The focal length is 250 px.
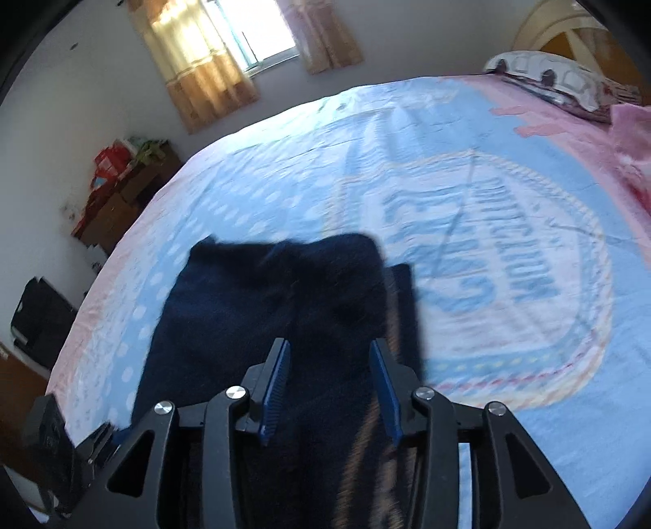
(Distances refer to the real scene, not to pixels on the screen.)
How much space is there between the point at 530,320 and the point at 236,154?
793mm

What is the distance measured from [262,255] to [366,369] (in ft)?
0.39

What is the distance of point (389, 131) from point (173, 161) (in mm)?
2397

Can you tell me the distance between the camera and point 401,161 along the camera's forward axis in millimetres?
322

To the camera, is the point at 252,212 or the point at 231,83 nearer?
the point at 252,212

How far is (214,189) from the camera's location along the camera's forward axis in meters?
0.53

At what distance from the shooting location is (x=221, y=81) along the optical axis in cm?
139.0

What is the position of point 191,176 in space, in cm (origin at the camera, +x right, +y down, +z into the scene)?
(-49.7, -37.0, 75.0)

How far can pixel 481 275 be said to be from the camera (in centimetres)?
17.9

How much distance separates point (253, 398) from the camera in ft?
0.24

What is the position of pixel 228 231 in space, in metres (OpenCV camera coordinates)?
(-0.158, -0.074, 0.366)

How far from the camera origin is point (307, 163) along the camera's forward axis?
419 millimetres

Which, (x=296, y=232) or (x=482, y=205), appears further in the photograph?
(x=296, y=232)

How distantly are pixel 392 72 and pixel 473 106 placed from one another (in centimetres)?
147.4

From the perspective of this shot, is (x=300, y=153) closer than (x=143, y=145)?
Yes

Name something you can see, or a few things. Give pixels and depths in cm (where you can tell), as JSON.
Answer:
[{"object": "printed emblem", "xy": [488, 285], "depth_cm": 17.1}, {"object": "garment", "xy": [277, 309]}]

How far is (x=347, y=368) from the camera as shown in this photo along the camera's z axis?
141mm

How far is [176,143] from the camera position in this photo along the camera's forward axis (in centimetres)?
184.2
